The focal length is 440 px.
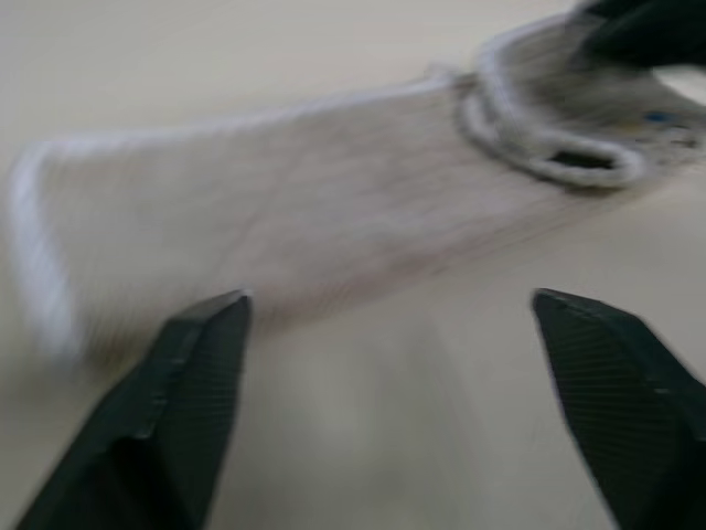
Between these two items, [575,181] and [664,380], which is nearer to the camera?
[664,380]

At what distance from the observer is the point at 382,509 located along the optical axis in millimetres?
99

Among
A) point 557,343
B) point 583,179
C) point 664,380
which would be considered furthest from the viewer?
point 583,179

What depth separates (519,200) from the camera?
0.636ft

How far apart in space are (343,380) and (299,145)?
0.392ft

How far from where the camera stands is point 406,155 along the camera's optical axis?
20.8 centimetres

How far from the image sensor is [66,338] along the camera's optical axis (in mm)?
121

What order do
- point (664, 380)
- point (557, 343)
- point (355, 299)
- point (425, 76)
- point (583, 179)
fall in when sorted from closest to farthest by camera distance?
1. point (664, 380)
2. point (557, 343)
3. point (355, 299)
4. point (583, 179)
5. point (425, 76)

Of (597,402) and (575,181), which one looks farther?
(575,181)

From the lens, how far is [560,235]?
0.182 meters

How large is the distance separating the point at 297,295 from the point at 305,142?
3.57 inches

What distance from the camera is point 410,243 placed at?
0.552 feet

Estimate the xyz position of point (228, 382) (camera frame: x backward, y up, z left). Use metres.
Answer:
(-0.082, -0.022, 0.023)

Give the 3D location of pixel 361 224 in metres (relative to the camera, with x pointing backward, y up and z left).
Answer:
(-0.172, 0.017, -0.003)

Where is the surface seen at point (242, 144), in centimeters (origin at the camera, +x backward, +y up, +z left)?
(-19.7, 5.6, 5.0)

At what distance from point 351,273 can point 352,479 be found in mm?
70

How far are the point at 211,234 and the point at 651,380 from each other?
0.135m

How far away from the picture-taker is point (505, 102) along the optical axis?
0.733 feet

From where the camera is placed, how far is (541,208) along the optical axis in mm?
192

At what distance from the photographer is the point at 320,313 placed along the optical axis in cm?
14.2

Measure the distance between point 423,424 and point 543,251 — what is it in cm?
9.3

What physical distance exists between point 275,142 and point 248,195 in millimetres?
40

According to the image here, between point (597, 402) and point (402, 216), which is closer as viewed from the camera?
point (597, 402)
